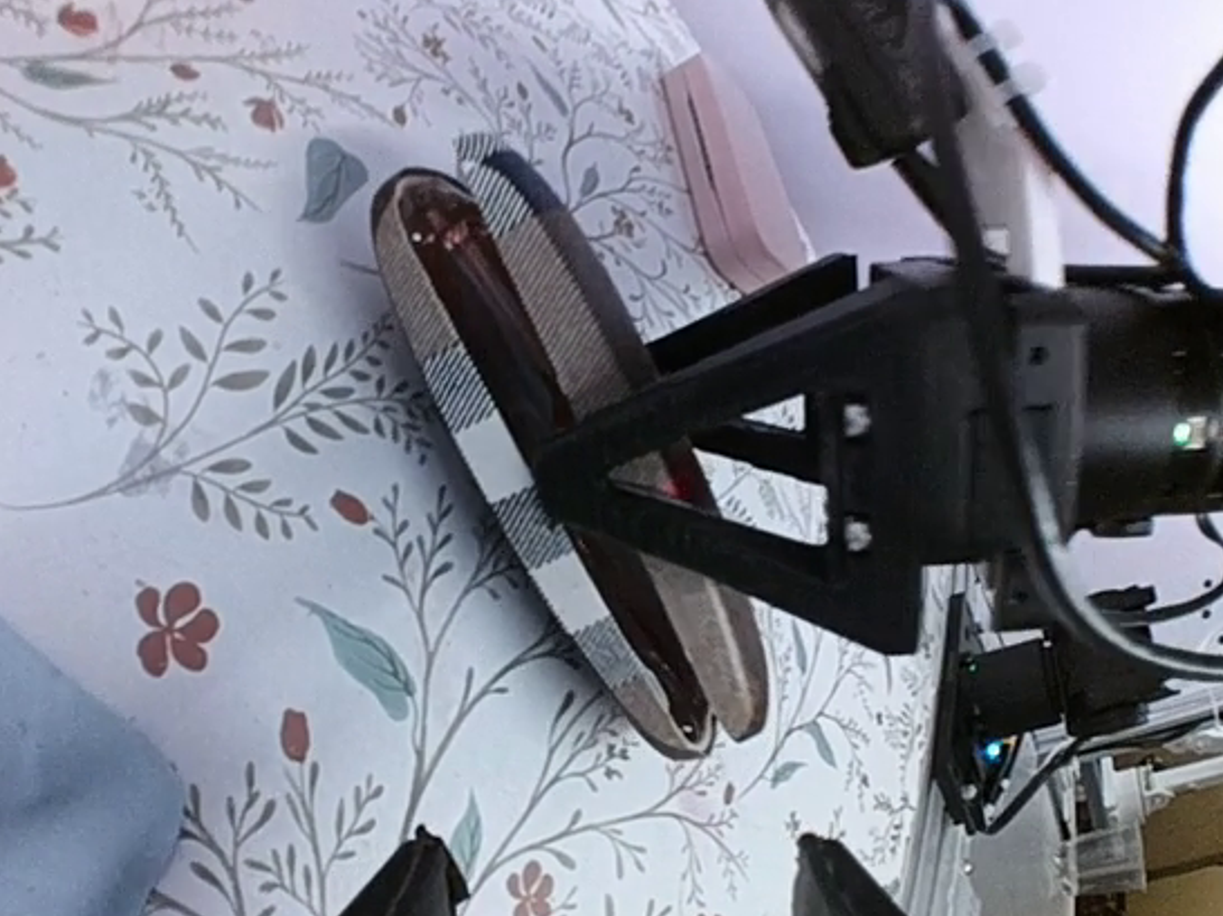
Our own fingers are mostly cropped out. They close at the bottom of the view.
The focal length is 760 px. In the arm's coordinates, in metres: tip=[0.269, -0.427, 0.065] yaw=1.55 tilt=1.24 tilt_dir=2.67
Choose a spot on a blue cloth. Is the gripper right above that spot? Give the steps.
Blue cloth: pixel (41, 800)
Spot straight below the gripper: (366, 874)
Error right in the picture ≈ -0.062 m
Error up in the picture ≈ 0.000 m
Picture right, in the arm's axes = (cos(yaw), sin(yaw)) = (cos(1.55), sin(1.55)) = (0.021, 1.000)
Picture up, in the arm's axes = (-sin(yaw), cos(yaw)) = (-1.000, 0.021)
Move = error right × picture right + error up × picture up = -0.062 × (0.021, 1.000) + 0.000 × (-1.000, 0.021) = (-0.001, -0.062) m
Target = tip + move = (0.269, -0.427) + (-0.001, -0.062) = (0.268, -0.489) m
Length of the move = √((-0.001)² + (-0.062)²) = 0.062 m
Lined up (within 0.02 m)? 0.062 ≥ 0.02, so no
